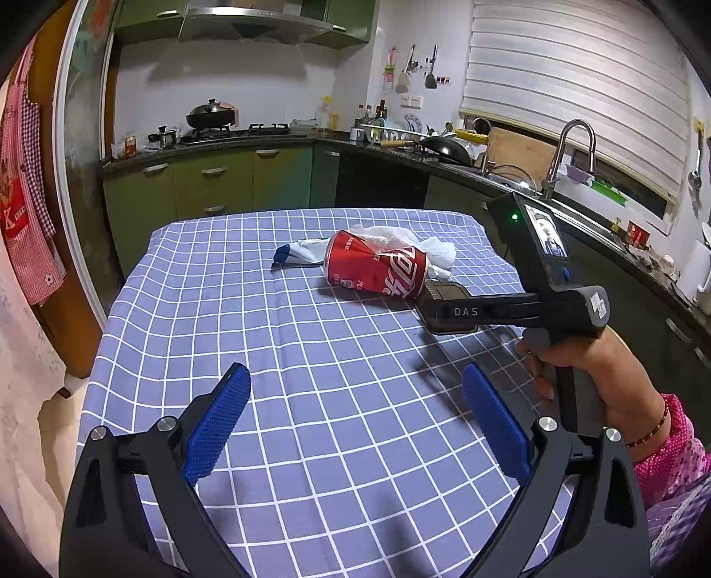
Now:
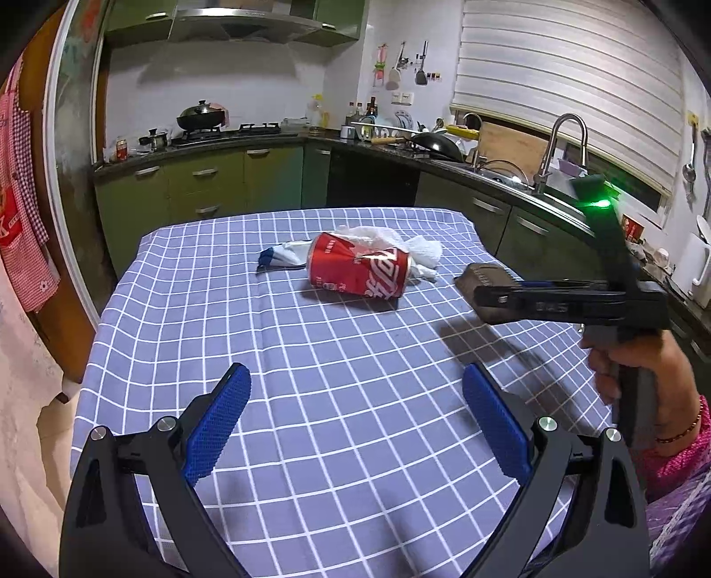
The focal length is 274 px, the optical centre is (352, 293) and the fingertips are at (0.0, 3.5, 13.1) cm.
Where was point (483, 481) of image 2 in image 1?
[501, 479]
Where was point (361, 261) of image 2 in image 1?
[381, 258]
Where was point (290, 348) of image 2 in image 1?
[308, 345]
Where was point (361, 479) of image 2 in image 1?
[383, 477]
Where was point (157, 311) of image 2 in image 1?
[169, 306]
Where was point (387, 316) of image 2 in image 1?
[404, 315]
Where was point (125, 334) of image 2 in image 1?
[136, 327]
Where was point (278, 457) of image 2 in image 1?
[298, 455]
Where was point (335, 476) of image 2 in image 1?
[356, 474]
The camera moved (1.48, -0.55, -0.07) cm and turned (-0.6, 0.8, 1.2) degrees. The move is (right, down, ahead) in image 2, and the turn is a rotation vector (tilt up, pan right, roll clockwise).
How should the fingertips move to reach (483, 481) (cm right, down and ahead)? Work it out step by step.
In image 1: (501, 479)
Lens distortion: too large to triangulate
Depth: about 15.4 cm
Right of the camera: about 9.9 cm
Down from the camera: about 14.3 cm
Offset = (right, down, depth) - fingertips = (9.9, 14.3, 15.4) - (0.0, 3.5, 13.1) = (9.9, 10.8, 2.3) cm
Between the fingers? no
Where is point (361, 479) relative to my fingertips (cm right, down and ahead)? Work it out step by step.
In image 1: (383, 477)
Lens distortion: too large to triangulate
Depth: about 15.7 cm
Right of the camera: about 0.7 cm
Down from the camera: about 12.8 cm
Offset = (right, down, depth) - fingertips = (0.7, 12.8, 15.7) - (0.0, 3.5, 13.1) = (0.7, 9.3, 2.6) cm
Between the fingers? no
